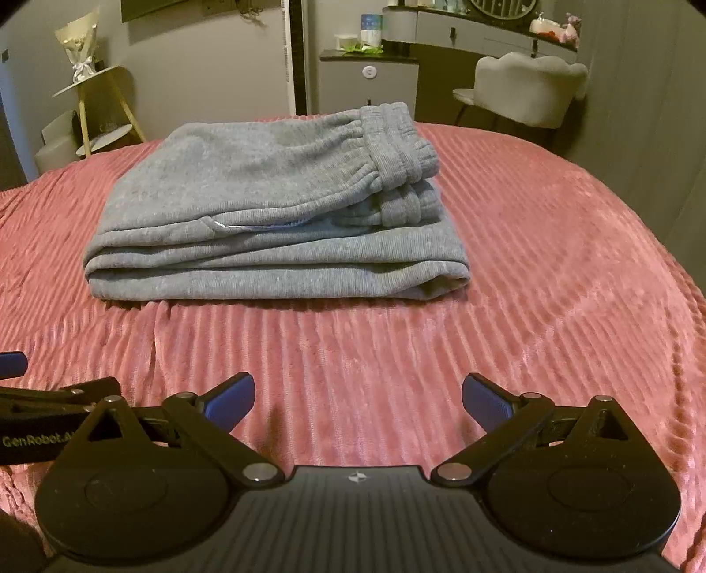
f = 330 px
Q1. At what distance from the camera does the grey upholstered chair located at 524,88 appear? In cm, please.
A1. 84.3 cm.

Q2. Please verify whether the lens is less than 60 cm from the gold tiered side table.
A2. No.

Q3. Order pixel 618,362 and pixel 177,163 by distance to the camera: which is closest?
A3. Pixel 618,362.

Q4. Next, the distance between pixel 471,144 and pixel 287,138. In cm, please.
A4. 27.0 cm.

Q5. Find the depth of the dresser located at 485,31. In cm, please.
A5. 86.4 cm.

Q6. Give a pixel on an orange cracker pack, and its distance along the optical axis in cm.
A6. No orange cracker pack visible.

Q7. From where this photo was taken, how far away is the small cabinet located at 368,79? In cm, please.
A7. 104.9 cm.

